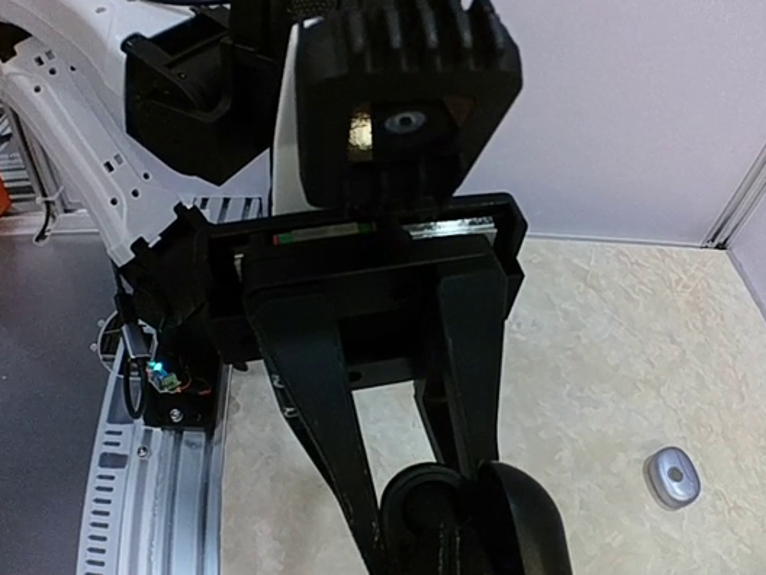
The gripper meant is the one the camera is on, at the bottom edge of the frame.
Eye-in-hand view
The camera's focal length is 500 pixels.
the small grey oval case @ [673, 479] L/R of the jaws ... right
TCP approach offset of the small grey oval case (m) ... 0.236
